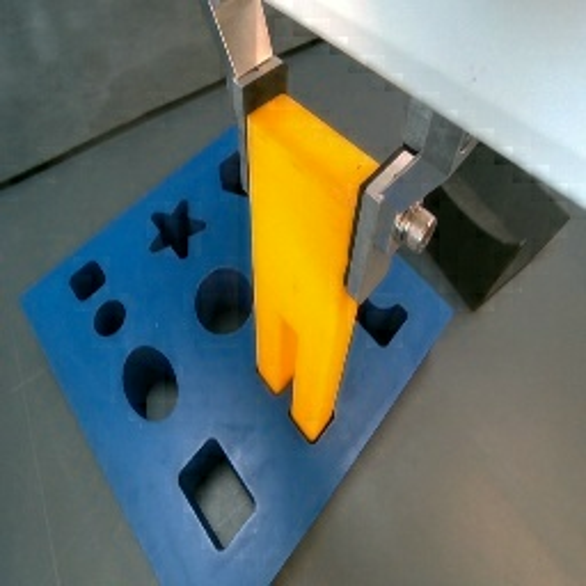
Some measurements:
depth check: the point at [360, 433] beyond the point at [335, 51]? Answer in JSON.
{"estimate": false}

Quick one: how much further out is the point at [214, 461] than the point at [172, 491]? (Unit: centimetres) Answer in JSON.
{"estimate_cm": 4.3}

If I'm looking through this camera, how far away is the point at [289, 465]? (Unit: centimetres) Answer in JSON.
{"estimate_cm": 22.1}

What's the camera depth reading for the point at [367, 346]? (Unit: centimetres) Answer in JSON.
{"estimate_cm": 25.2}

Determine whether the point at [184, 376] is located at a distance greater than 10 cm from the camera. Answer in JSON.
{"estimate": true}

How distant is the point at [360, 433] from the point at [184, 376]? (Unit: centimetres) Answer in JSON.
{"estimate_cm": 12.0}

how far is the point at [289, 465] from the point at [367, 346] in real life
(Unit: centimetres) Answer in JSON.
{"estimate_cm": 8.2}

